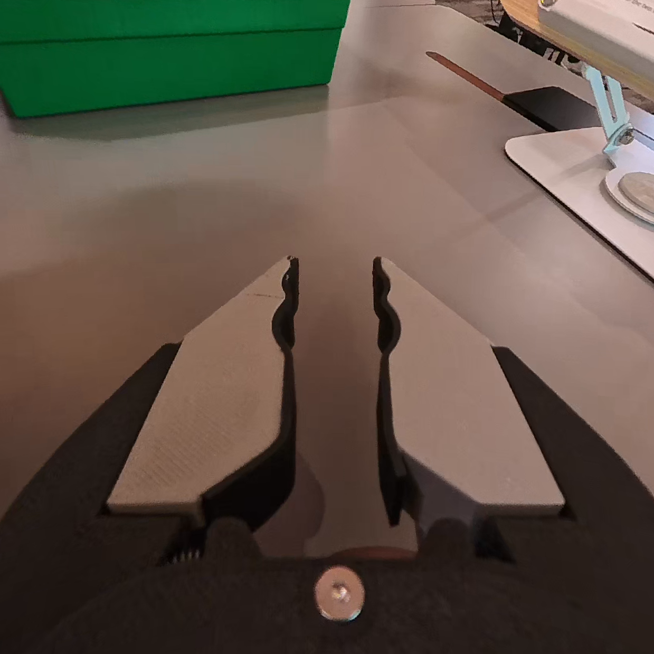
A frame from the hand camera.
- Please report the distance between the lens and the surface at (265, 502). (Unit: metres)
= 0.07
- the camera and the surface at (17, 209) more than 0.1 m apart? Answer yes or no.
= yes
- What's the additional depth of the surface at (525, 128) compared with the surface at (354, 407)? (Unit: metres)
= 0.20
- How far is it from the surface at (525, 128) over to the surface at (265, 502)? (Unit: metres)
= 0.45
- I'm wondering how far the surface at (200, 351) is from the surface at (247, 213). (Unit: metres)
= 0.20
